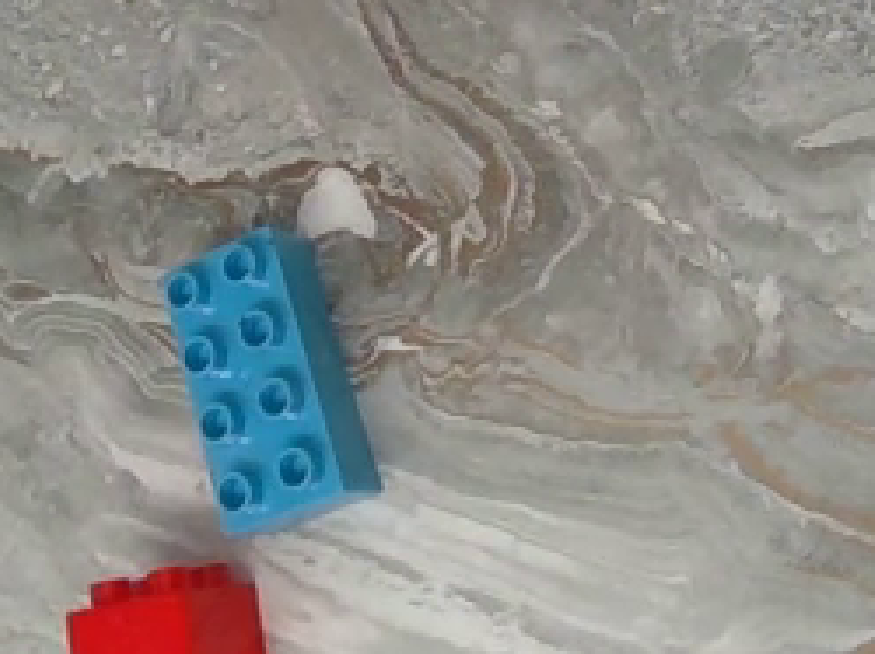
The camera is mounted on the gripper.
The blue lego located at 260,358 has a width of 1.4 inches.
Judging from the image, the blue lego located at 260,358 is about 2.5 inches long.
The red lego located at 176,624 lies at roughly 11.5 inches from the camera.
